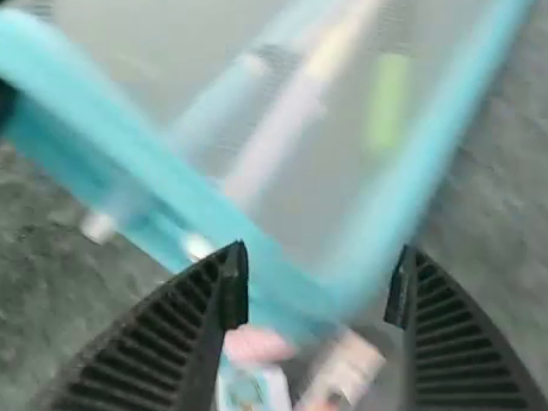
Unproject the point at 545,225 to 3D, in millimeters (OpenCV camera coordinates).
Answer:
(123, 9, 241)

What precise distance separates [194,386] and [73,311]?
151 mm

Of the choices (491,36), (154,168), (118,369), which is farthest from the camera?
(491,36)

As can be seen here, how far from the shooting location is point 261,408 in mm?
231

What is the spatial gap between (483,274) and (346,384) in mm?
77

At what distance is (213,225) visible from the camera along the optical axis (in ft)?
0.451

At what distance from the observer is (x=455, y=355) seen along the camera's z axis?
0.308 ft

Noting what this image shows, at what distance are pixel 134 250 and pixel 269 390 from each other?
8.2 cm

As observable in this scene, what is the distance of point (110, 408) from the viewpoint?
80 mm

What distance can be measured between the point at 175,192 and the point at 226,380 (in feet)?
0.409

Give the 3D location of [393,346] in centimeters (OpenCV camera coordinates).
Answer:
(5.2, 6.1, 23.5)

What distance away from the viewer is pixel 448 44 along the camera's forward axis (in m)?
0.218

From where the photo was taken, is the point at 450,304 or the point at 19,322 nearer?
the point at 450,304

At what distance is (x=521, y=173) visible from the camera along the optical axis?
24.0 centimetres

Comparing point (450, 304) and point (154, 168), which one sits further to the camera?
point (154, 168)

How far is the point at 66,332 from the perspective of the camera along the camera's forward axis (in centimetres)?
22.6

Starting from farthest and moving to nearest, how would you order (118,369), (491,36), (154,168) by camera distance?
(491,36) → (154,168) → (118,369)

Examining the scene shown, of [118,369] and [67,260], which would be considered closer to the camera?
[118,369]

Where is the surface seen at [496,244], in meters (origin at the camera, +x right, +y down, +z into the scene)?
(0.100, 0.018, 0.239)

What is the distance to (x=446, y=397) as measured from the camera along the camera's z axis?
3.33 inches

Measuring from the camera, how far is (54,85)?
125mm

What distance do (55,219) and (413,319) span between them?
6.68 inches

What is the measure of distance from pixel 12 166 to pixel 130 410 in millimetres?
174
